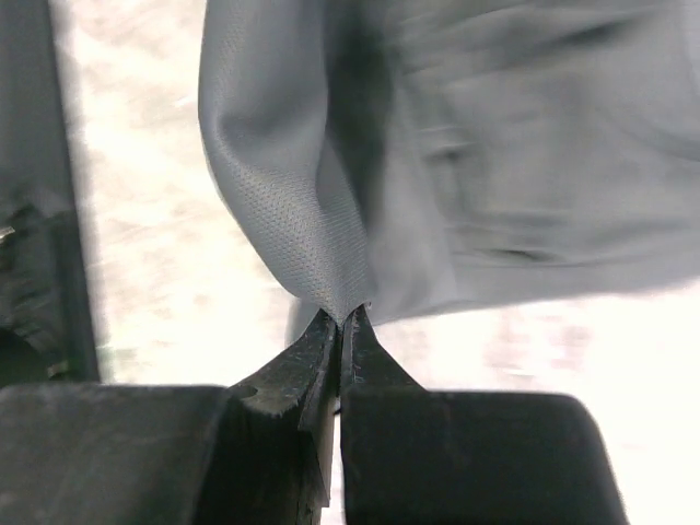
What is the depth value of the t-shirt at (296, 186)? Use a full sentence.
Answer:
The distance between the lens and the t-shirt at (296, 186) is 13.4 centimeters.
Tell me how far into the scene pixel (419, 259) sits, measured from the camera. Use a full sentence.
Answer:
Pixel (419, 259) sits 24.9 centimeters from the camera.
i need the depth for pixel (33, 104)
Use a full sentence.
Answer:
The distance between the lens and pixel (33, 104) is 25.4 centimeters.
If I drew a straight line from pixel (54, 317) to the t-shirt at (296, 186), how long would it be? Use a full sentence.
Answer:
The direct distance between pixel (54, 317) and the t-shirt at (296, 186) works out to 23.6 centimeters.
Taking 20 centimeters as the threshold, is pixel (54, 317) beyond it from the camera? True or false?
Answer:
true
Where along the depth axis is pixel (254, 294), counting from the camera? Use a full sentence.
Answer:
The picture puts pixel (254, 294) at a depth of 27.2 centimeters.
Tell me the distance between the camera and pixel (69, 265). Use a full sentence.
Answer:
Judging by eye, pixel (69, 265) is 27.2 centimeters from the camera.
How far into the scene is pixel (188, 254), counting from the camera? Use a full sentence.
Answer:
The distance between the lens and pixel (188, 254) is 26.9 centimeters.
